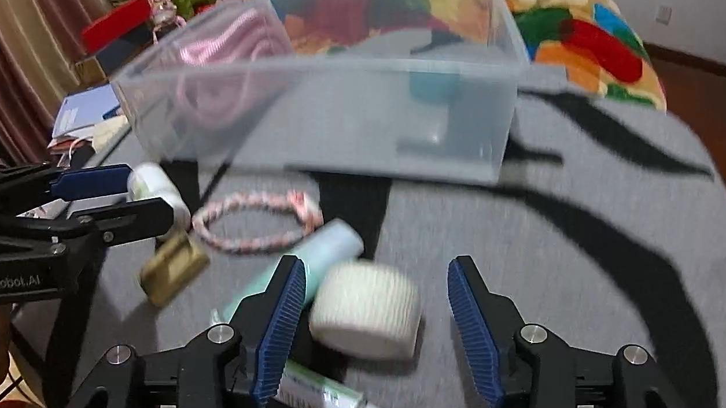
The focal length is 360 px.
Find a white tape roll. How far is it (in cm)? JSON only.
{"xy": [366, 306], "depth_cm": 11.0}
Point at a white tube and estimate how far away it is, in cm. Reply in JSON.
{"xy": [308, 392], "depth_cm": 10.7}
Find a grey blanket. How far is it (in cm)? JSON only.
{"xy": [610, 231], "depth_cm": 15.5}
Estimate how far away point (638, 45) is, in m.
0.53
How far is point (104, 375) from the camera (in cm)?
5.3
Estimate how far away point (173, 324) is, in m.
0.15
